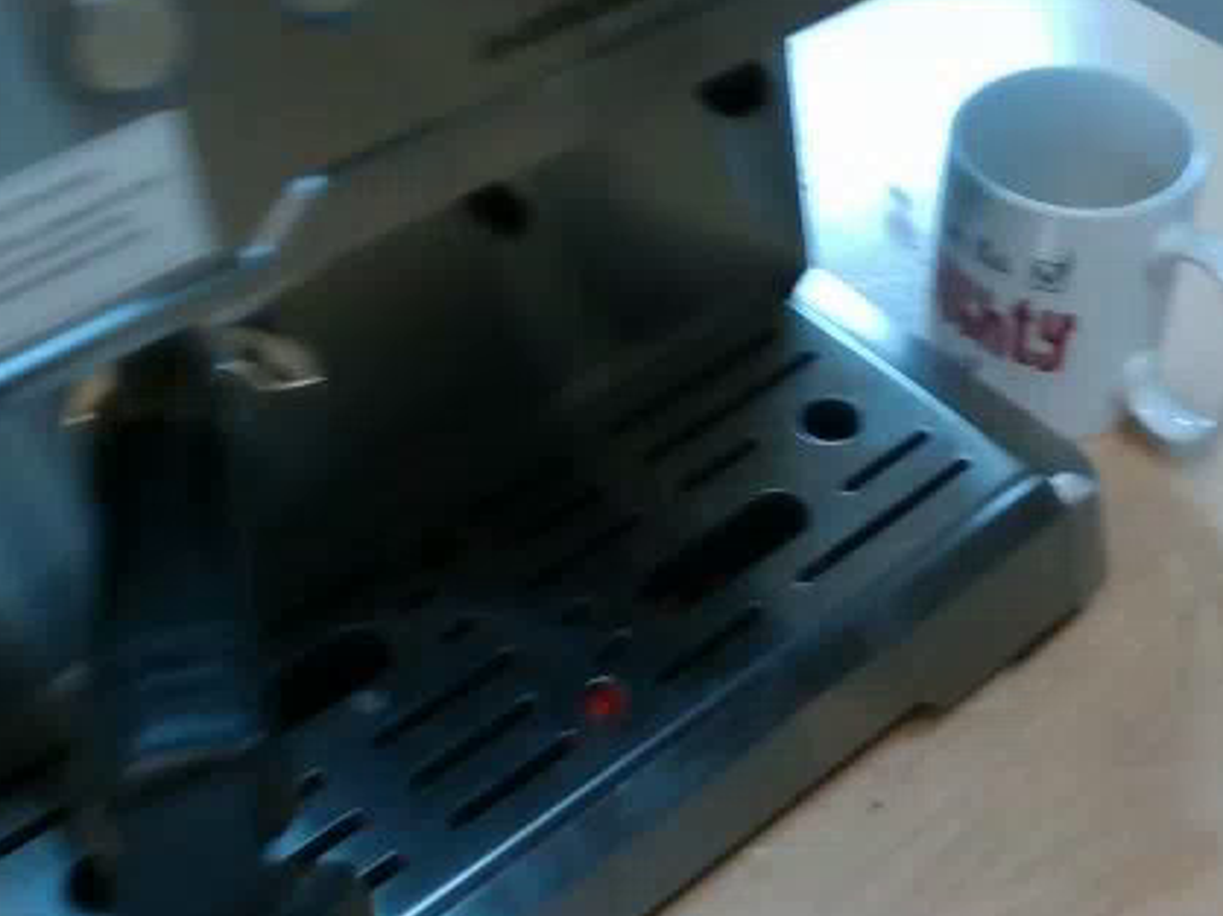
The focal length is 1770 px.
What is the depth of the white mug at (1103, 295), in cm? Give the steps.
Real size ~ 11.3 cm
Opposite edges: (1088, 434), (1127, 79)
Apparent size = sqrt((1127 - 1088)**2 + (434 - 79)**2) = 357 px
Depth = focal length * real size / apparent size = 1770 * 11.3 / 357 = 56.0 cm
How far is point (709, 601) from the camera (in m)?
0.46
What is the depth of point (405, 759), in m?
0.42
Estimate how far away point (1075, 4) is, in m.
0.78
